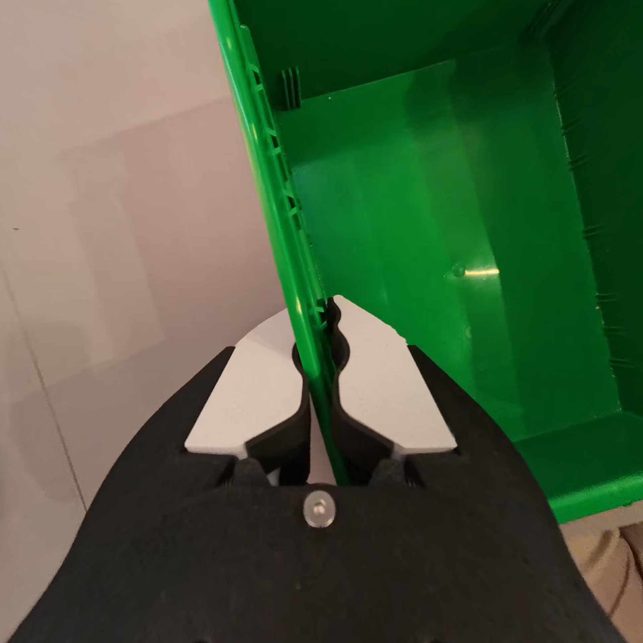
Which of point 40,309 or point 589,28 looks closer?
point 589,28

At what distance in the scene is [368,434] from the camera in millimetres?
66

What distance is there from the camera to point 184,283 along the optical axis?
0.656 ft

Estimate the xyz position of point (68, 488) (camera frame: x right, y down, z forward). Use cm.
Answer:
(-20.2, 13.3, 21.5)

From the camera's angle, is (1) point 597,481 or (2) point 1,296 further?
(2) point 1,296

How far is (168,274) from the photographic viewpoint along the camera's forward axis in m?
0.200

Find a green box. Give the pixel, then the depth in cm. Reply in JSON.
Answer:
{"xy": [435, 215], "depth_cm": 19.3}

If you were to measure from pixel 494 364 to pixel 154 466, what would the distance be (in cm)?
21.7

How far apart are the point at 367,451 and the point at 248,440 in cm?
3.0

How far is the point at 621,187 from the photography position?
0.560 feet

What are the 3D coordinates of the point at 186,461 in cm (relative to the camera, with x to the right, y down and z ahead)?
(-3.0, 3.1, 6.0)

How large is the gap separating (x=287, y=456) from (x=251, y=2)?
0.191 meters

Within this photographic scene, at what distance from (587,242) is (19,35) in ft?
1.427

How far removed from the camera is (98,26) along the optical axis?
19.0cm

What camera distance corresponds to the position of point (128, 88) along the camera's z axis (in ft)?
0.631

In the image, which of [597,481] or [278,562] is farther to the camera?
[597,481]

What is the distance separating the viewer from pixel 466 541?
4.5 cm

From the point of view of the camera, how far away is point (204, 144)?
194mm
